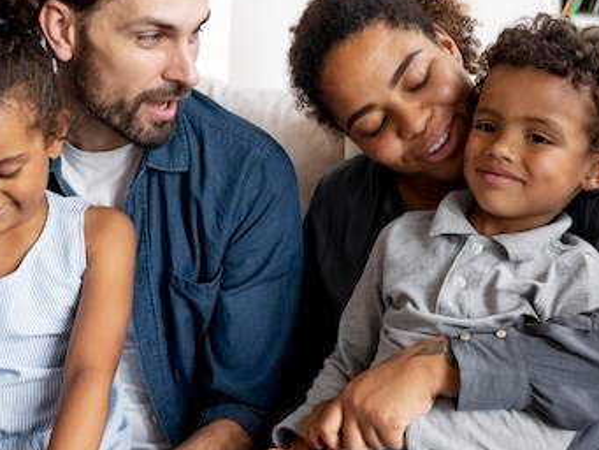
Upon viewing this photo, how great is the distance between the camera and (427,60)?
163 centimetres

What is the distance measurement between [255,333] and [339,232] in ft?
0.66

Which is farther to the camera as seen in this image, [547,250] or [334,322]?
[334,322]

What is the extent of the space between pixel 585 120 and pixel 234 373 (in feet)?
1.99

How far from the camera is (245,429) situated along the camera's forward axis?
1.68m

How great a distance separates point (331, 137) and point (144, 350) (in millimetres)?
479

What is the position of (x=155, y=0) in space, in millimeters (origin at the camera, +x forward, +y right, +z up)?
(1665, -202, 314)

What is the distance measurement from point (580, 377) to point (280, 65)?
3126 millimetres

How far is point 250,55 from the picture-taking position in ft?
14.5

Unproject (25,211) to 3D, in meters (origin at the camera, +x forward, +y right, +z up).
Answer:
(1.55, -0.36, 0.02)

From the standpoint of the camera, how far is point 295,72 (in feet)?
5.62

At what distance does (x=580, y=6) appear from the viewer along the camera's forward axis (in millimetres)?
3982

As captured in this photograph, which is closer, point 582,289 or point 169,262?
point 582,289

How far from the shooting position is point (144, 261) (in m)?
1.73

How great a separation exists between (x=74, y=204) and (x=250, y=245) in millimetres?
257

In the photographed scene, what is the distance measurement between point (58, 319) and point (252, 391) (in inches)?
12.0

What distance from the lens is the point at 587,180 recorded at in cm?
150

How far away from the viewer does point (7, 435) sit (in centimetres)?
160

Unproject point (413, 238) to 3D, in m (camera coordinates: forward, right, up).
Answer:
(1.59, 0.15, -0.02)

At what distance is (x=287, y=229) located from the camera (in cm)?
173
